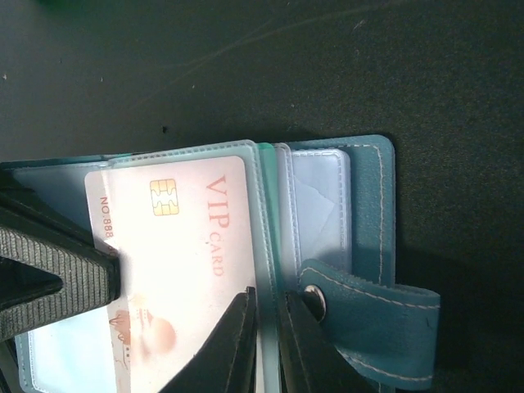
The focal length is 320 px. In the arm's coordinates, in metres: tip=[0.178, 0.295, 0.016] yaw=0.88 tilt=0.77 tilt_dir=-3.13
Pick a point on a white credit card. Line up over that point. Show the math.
White credit card: at (173, 219)
Spot straight below the gripper: (268, 309)
Offset right in the image ~ -0.024 m
Offset up in the image ~ 0.027 m
Image right, in the arm's axes = (cos(yaw), sin(yaw)) = (cos(0.88), sin(0.88)) = (0.637, 0.771)
Image up, in the arm's axes = (-sin(yaw), cos(yaw)) = (-0.771, 0.637)
Move = offset right * image right + offset up * image up = -0.024 * (0.637, 0.771) + 0.027 * (-0.771, 0.637) = (-0.036, -0.001) m
Target = tip + move = (0.178, 0.295) + (-0.036, -0.001) = (0.142, 0.294) m
Length of the move = sqrt((-0.036)**2 + (-0.001)**2) = 0.036 m
Lined up already (within 0.02 m)? 0.036 >= 0.02, so no
